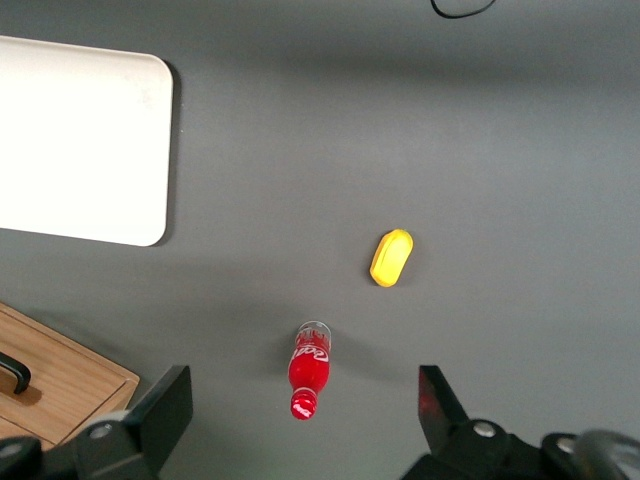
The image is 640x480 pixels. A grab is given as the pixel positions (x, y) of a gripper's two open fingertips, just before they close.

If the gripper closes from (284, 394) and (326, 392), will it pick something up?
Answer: Yes

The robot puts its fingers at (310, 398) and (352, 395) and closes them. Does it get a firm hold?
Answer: No

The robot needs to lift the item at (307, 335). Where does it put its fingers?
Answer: [[280, 380], [332, 397]]

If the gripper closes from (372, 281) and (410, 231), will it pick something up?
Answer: Yes

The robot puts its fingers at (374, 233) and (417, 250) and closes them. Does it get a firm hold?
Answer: Yes

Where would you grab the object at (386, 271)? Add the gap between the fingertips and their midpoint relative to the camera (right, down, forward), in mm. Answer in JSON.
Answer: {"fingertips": [[370, 246], [407, 263]], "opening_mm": 58, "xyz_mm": [91, 21, 550]}

